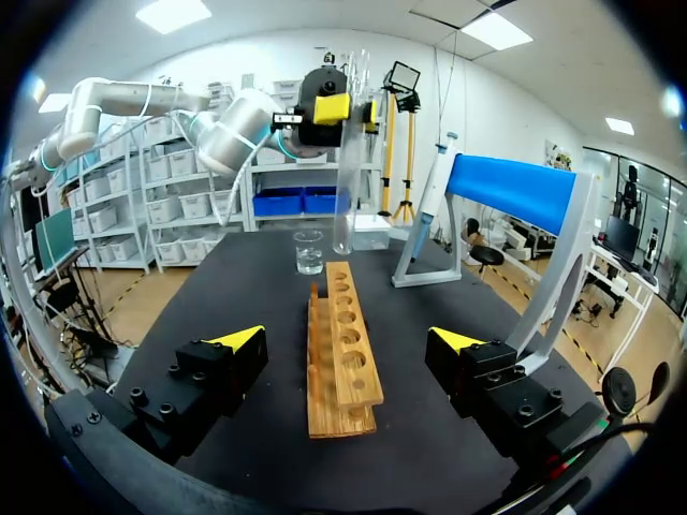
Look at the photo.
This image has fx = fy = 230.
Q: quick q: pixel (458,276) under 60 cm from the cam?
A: yep
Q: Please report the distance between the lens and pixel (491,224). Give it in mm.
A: approximately 2652 mm
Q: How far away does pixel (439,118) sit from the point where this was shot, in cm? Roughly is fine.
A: approximately 219 cm
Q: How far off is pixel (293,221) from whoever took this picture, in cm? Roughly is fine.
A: approximately 219 cm
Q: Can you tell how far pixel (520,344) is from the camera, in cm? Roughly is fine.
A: approximately 16 cm
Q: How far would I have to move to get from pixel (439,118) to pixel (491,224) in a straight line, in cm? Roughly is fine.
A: approximately 156 cm
